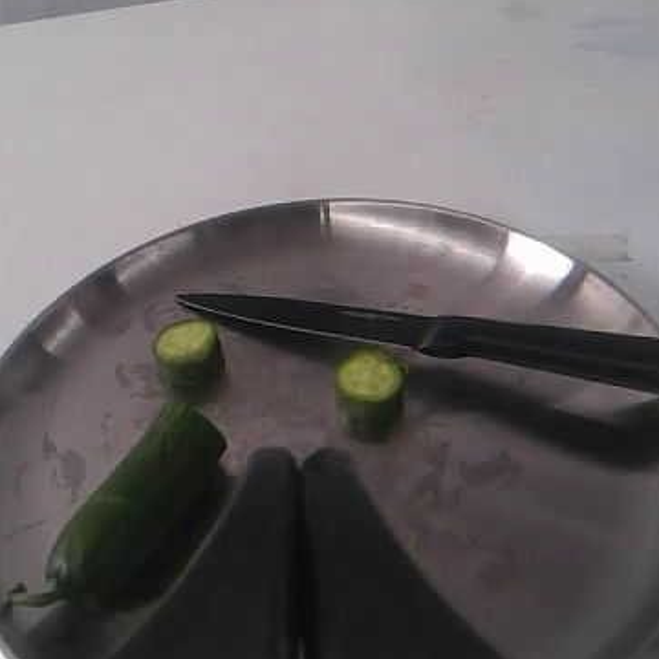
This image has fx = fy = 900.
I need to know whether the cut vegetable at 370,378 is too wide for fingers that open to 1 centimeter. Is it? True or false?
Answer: true
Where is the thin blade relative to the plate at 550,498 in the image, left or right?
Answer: left
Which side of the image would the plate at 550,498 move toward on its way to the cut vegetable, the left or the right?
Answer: left
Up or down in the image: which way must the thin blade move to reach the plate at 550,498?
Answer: down
